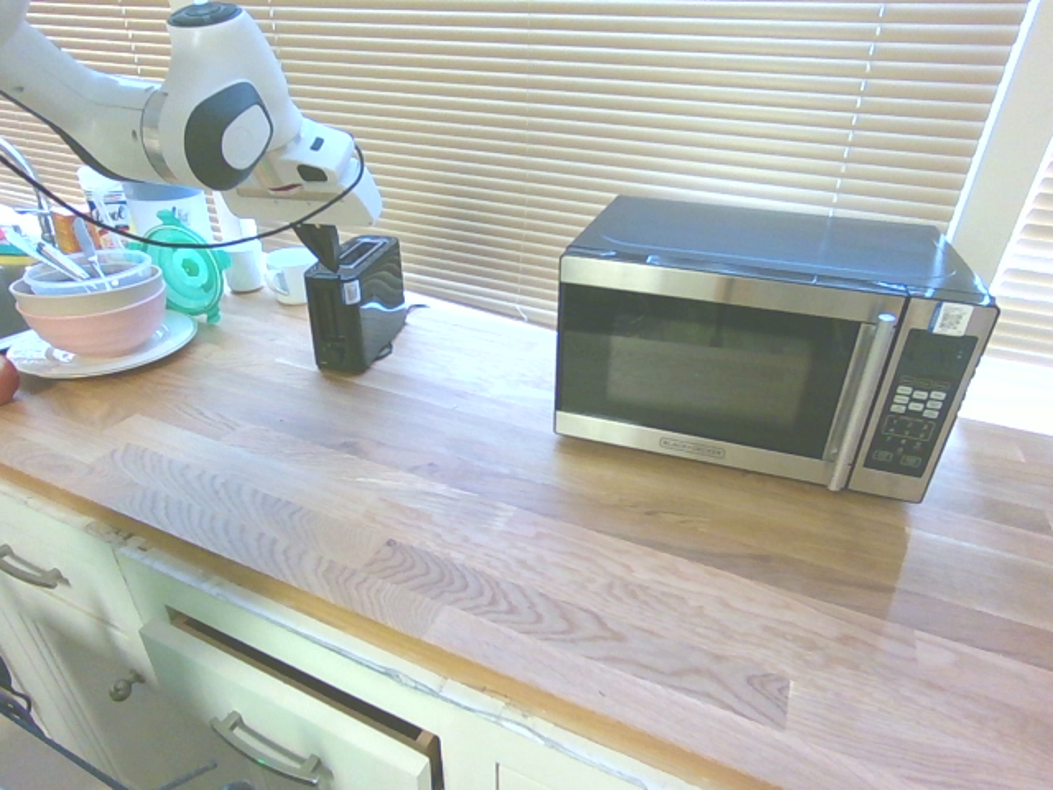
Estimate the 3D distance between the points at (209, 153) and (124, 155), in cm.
9.1
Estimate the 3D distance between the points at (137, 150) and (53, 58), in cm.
8.8
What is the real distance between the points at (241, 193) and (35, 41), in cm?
26.5
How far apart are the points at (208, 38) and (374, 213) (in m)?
0.24
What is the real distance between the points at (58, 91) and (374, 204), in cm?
30.9
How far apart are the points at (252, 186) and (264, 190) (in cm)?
1.4
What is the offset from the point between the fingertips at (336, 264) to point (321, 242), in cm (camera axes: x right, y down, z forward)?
-0.5, -1.8, -5.0
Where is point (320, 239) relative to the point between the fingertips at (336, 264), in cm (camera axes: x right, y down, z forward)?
-0.5, -2.1, -5.5
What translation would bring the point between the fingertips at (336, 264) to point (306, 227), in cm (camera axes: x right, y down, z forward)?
-1.8, -3.2, -6.9
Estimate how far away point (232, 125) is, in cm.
60.0
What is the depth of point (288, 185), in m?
0.75
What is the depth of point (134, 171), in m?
0.63
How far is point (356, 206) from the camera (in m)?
0.77
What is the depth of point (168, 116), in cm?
58.0
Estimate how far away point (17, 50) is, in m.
0.52
